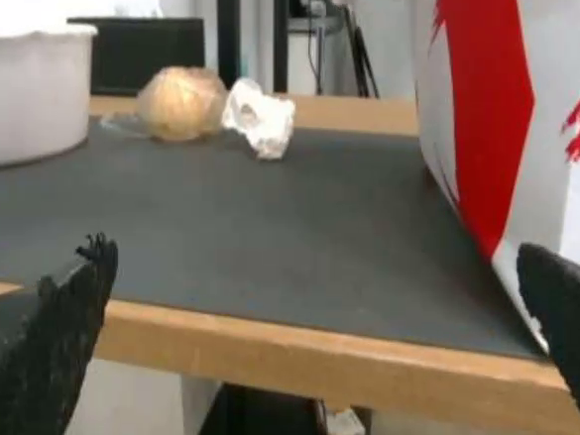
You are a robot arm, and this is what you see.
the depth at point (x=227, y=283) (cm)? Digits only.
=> 27.3
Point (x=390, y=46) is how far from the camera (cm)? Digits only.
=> 292.7
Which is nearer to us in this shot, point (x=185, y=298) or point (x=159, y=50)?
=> point (x=185, y=298)
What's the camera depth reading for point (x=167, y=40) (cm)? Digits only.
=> 80.2
